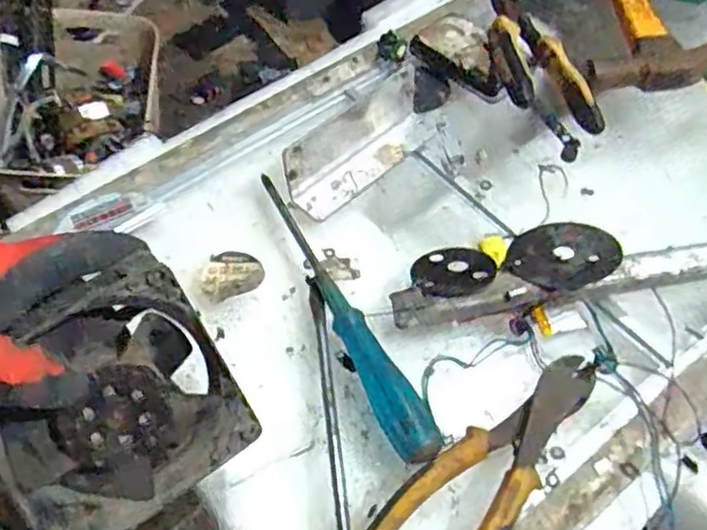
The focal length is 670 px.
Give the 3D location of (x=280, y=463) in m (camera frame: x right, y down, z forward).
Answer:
(-0.043, 0.118, 0.396)

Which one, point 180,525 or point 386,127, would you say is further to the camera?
point 386,127

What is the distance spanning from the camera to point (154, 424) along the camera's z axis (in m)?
0.355

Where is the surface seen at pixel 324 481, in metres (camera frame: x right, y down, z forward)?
(-0.017, 0.125, 0.389)

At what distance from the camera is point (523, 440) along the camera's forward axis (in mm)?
388

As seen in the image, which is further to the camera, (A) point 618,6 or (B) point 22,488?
(A) point 618,6

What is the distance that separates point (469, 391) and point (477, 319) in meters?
0.049

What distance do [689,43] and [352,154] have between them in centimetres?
30.4

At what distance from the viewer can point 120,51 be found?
96.7cm

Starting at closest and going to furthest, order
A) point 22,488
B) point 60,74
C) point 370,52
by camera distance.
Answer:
point 22,488 → point 370,52 → point 60,74

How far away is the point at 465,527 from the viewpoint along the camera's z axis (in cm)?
37.6

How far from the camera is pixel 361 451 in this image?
39.5 centimetres

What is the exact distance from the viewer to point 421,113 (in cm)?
55.0

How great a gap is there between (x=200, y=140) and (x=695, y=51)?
41.4 centimetres

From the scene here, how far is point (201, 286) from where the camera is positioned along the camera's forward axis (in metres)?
0.465

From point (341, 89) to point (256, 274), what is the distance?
201 millimetres

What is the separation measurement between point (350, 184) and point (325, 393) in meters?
0.172

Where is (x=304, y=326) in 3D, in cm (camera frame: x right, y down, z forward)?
(-3.3, 4.1, 44.6)

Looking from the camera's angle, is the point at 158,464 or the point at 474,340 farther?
the point at 474,340

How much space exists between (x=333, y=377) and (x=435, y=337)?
71 millimetres

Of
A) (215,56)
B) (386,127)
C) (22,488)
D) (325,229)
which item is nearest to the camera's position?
(22,488)

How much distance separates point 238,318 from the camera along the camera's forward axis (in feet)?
1.480

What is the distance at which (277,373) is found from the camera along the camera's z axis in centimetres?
42.8
